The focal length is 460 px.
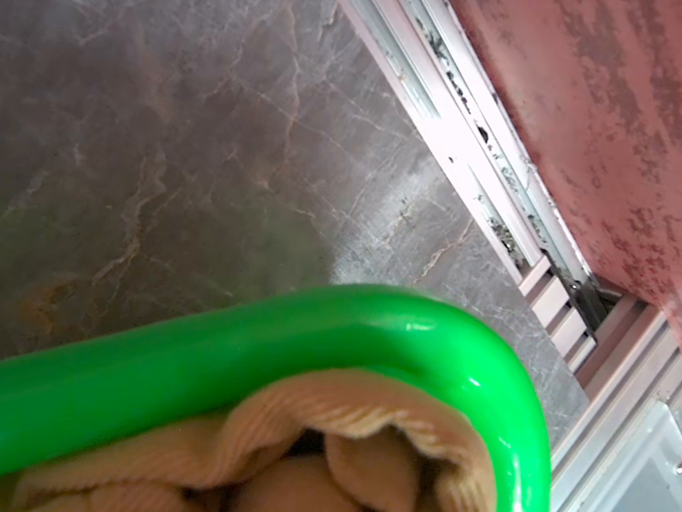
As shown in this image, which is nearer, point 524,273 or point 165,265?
point 165,265

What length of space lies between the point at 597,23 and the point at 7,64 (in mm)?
206

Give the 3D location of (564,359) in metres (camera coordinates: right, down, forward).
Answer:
(0.148, 0.063, 0.293)

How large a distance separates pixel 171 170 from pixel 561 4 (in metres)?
0.167

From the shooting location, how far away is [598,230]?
0.928 ft

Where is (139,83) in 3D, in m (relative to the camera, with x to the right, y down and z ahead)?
(-0.065, -0.052, 0.158)

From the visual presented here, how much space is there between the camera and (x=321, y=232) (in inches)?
7.55

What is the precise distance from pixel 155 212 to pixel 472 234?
13.9cm

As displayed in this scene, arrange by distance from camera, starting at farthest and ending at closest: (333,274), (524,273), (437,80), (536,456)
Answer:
1. (524,273)
2. (437,80)
3. (333,274)
4. (536,456)

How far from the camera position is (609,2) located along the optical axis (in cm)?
16.9

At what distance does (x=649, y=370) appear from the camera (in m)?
0.297

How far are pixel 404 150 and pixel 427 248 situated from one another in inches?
1.69

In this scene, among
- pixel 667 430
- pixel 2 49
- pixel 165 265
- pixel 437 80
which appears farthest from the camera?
pixel 667 430

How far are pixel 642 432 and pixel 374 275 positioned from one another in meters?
0.244

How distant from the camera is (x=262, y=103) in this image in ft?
0.568

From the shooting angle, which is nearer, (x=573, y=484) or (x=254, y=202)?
(x=254, y=202)

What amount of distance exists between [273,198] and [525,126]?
0.170 metres

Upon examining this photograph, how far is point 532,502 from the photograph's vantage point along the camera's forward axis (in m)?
0.109

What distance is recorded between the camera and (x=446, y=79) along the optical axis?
0.247 meters

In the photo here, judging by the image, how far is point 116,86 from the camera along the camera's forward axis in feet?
0.511

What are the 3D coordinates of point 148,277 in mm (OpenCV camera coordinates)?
(-68, 7, 171)

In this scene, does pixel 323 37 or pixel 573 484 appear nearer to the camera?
pixel 323 37

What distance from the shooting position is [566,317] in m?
0.287
